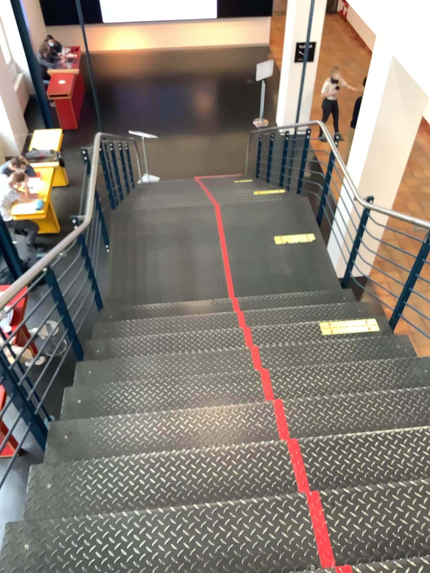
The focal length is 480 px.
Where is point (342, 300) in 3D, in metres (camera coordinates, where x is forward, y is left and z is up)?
(4.05, -1.08, -0.16)

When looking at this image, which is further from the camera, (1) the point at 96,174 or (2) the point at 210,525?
(1) the point at 96,174

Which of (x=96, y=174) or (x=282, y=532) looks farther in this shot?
(x=96, y=174)

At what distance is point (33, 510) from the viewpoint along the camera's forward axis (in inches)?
73.7

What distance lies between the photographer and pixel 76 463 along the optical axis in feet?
7.01

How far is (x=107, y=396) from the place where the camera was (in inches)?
105

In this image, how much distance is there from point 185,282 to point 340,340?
5.46 ft

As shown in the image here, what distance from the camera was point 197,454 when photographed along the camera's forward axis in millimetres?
2150

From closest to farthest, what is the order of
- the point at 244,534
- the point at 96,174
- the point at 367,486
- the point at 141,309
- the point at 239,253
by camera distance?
the point at 244,534, the point at 367,486, the point at 141,309, the point at 96,174, the point at 239,253

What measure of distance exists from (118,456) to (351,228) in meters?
2.85

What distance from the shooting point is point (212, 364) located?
2.95 m

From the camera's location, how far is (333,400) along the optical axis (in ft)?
8.22

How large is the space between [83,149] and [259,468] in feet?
11.0

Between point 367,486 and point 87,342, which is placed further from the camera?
point 87,342

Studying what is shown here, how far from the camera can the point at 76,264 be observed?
11.8 ft

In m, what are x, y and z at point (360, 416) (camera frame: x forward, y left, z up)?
(2.34, -0.71, -0.66)

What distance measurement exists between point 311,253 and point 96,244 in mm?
2077

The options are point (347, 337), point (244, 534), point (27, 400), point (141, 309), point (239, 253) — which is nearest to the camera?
point (244, 534)

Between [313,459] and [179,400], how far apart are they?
0.82 meters

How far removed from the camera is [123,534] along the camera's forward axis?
171 centimetres

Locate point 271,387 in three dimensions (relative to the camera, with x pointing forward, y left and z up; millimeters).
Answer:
(2701, -320, -601)

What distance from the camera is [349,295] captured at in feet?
13.5

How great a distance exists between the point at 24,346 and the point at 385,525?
1.70m
